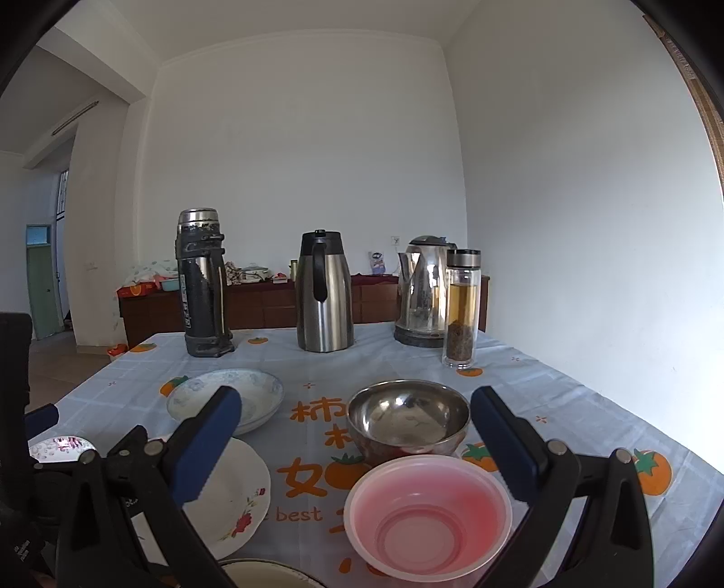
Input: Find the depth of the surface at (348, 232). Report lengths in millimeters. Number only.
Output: 2582
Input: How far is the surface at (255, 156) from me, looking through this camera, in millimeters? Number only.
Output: 2329
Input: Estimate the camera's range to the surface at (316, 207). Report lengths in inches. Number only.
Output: 98.6
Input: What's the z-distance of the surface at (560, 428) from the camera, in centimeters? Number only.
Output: 26.3
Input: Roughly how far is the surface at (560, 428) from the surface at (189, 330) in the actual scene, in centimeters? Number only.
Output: 70.9
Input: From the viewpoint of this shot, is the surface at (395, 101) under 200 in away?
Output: Yes.
